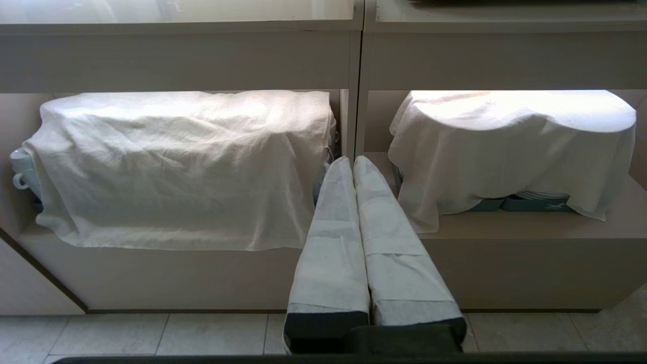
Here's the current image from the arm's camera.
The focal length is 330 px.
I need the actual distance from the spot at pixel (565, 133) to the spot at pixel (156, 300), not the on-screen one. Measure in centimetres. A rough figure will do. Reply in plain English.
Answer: Around 118cm.
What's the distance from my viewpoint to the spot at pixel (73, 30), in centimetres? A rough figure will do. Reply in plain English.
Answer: I'd estimate 46cm.
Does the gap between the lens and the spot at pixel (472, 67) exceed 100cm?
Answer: no
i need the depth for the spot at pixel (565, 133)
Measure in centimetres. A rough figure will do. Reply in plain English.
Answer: About 70cm.
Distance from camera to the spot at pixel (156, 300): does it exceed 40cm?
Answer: yes
